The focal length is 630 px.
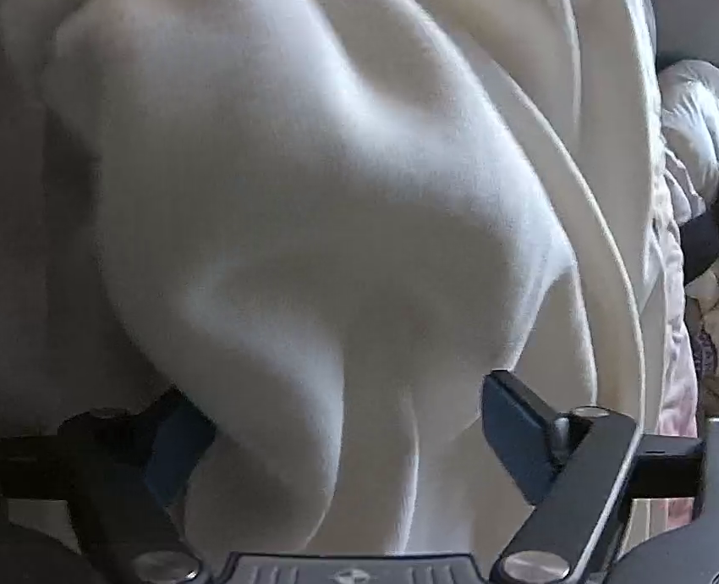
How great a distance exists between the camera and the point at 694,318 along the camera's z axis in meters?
1.183

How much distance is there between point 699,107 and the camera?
1.128 m

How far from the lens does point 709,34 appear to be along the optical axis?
136.2 centimetres

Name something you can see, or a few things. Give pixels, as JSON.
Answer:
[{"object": "white fleece garment", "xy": [280, 118]}]

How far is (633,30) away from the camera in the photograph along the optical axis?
29.5 centimetres

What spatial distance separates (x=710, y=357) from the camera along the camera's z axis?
46.53 inches
